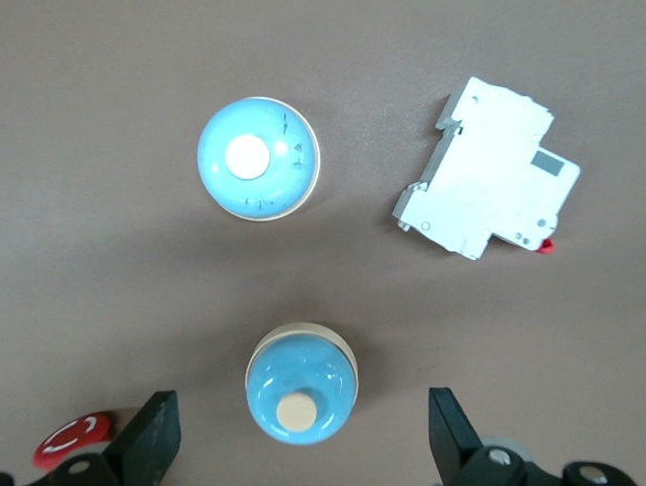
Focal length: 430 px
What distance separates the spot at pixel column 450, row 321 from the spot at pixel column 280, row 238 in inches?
4.2 inches
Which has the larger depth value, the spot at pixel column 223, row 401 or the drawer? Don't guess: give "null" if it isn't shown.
null
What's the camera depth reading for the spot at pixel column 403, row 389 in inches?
9.8 inches
